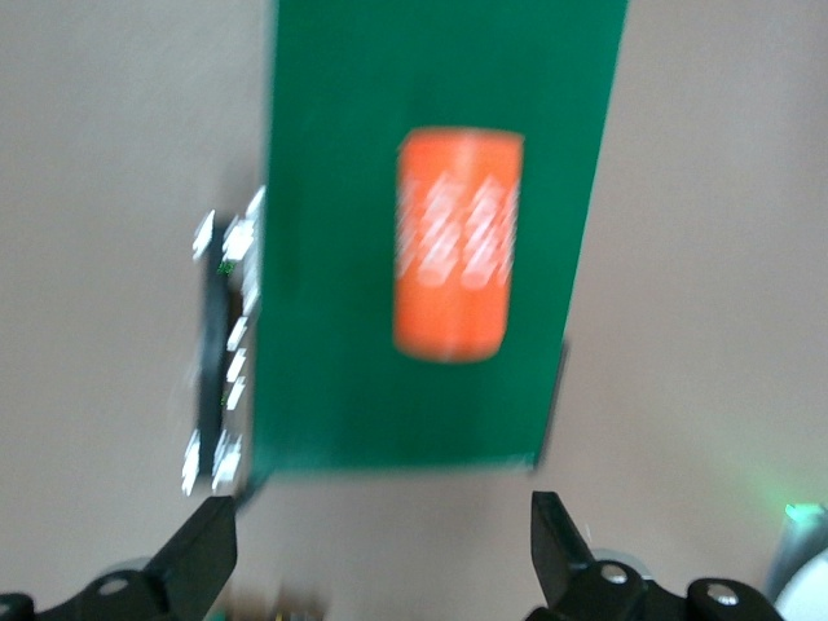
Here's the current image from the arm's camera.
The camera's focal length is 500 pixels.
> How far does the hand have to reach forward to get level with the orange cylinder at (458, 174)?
The orange cylinder at (458, 174): 4.8 centimeters.
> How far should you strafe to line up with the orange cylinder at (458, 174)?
Close to 2.7 centimeters right.
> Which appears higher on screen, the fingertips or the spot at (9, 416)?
The spot at (9, 416) is higher in the picture.
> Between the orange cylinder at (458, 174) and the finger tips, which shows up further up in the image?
The orange cylinder at (458, 174) is further up in the image.
